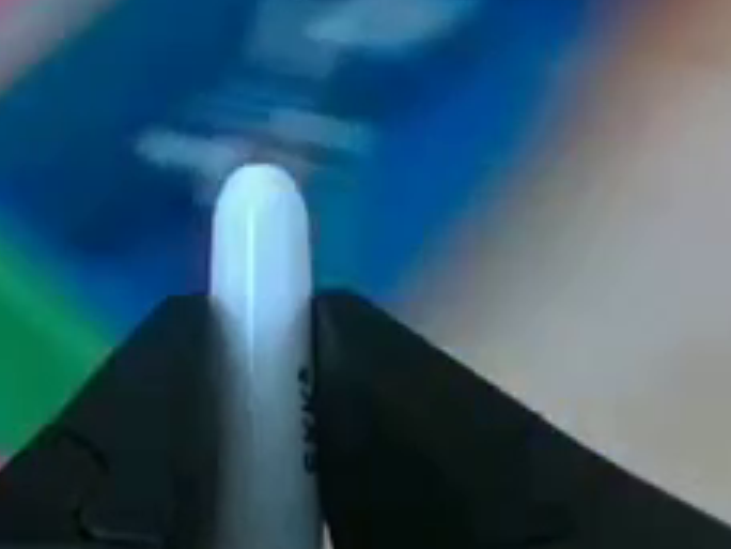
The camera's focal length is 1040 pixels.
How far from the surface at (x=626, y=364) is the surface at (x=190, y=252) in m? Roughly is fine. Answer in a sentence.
In the real scene, the surface at (x=190, y=252) and the surface at (x=626, y=364) are separated by 0.11 m, point to point.

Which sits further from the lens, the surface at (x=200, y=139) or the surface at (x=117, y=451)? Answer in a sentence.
Of the surface at (x=117, y=451) and the surface at (x=200, y=139), the more distant from the viewpoint is the surface at (x=200, y=139).

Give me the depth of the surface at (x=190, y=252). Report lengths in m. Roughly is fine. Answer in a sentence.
The surface at (x=190, y=252) lies at roughly 0.29 m from the camera.

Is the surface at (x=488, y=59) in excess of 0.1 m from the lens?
yes

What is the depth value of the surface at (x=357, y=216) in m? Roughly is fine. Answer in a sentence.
From the viewpoint of this photo, the surface at (x=357, y=216) is 0.29 m away.

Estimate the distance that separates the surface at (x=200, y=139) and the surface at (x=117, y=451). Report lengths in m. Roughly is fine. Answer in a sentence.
The segment joining the surface at (x=200, y=139) and the surface at (x=117, y=451) has a length of 0.24 m.

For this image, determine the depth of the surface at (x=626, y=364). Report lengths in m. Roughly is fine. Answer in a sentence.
The surface at (x=626, y=364) sits 0.26 m from the camera.

